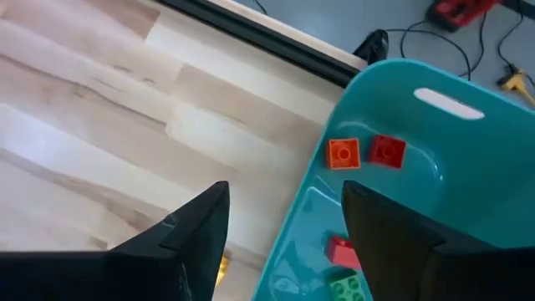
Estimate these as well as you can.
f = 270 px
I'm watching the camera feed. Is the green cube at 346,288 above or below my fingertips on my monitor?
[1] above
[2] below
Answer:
2
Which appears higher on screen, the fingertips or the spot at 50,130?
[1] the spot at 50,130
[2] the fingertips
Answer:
1
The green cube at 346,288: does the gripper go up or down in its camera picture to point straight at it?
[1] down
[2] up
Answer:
1
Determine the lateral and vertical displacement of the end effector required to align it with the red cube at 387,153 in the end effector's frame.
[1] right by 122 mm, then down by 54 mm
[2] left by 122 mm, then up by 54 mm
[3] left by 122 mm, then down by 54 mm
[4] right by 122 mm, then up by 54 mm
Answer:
1
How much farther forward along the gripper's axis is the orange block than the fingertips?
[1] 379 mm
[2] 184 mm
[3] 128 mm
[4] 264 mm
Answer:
2
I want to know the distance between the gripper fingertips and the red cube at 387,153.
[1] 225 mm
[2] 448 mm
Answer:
1
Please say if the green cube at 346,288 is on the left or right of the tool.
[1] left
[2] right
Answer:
2
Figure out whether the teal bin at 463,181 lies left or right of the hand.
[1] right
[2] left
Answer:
1
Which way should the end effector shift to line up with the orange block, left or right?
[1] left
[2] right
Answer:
2
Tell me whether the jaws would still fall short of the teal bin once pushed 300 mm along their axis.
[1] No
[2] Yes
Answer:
1
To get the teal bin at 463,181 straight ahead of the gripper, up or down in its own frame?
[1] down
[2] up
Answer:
1
